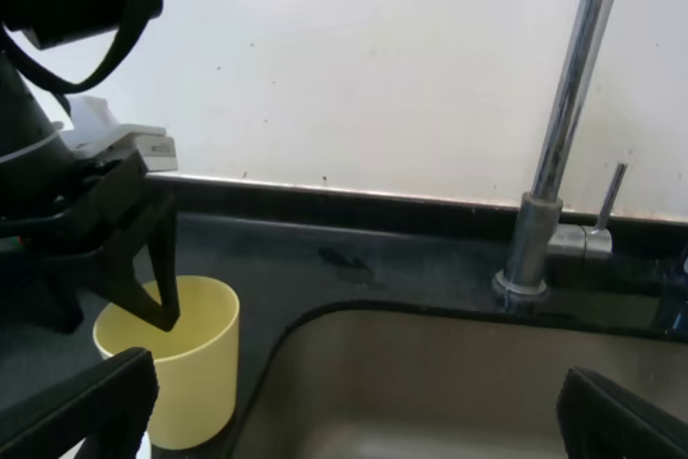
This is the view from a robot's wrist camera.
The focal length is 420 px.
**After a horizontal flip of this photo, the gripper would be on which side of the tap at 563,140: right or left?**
right

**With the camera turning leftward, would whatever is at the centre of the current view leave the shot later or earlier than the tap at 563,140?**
later

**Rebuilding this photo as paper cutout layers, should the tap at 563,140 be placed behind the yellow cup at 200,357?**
yes

